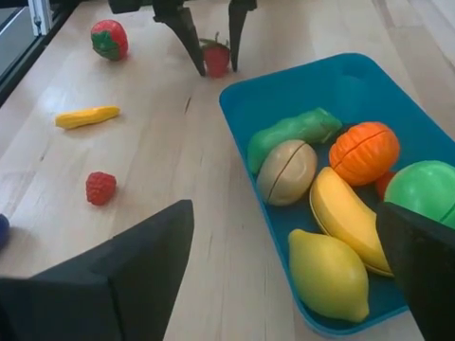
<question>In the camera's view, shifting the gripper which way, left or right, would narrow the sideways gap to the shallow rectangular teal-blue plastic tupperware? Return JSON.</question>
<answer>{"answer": "right"}</answer>
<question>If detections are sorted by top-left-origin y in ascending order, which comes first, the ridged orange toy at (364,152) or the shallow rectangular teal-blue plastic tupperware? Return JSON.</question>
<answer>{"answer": "the shallow rectangular teal-blue plastic tupperware"}</answer>
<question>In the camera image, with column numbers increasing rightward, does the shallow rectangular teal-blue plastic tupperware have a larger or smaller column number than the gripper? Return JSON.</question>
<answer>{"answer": "larger"}</answer>
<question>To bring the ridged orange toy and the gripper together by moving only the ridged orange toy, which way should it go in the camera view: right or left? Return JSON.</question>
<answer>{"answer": "left"}</answer>
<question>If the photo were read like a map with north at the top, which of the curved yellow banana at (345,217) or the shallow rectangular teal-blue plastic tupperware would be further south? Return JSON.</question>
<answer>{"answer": "the curved yellow banana"}</answer>
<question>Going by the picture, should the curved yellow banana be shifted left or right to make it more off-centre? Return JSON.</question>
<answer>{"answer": "right"}</answer>
